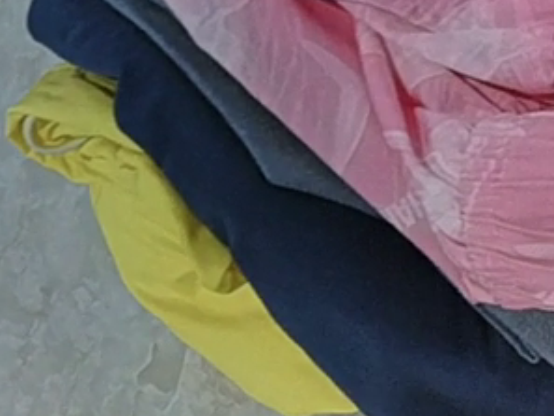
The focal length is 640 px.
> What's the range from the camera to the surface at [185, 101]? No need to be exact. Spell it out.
twenty centimetres
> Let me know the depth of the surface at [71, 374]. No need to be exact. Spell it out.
forty-two centimetres
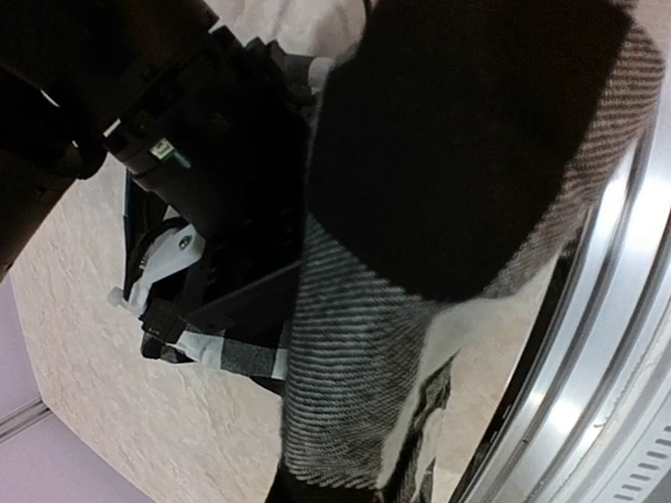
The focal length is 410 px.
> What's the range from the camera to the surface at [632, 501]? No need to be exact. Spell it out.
twenty centimetres
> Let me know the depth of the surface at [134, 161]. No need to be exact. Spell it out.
eleven centimetres
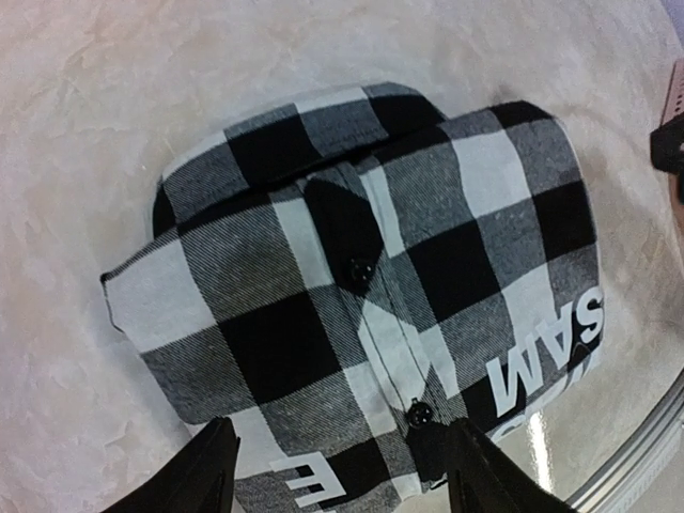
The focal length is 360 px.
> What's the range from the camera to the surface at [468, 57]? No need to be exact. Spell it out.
twenty-two centimetres
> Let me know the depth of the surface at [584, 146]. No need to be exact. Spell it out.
twenty-four centimetres
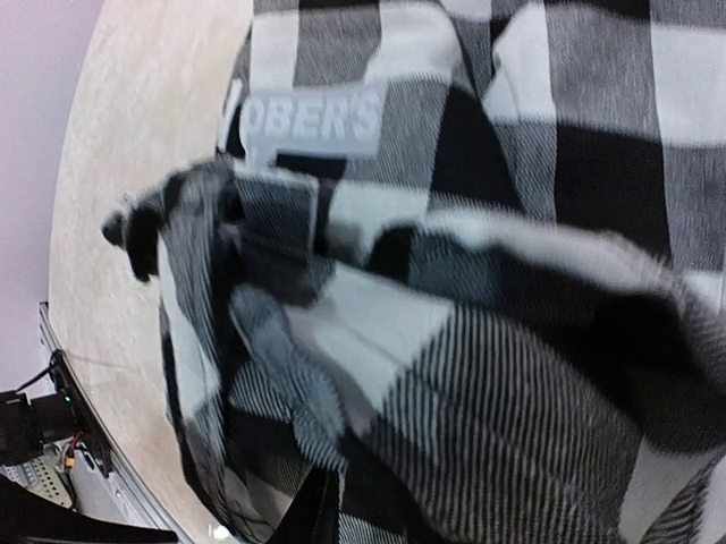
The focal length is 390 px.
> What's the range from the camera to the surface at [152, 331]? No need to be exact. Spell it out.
twenty-six centimetres
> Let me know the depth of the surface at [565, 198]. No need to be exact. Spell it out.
ten centimetres
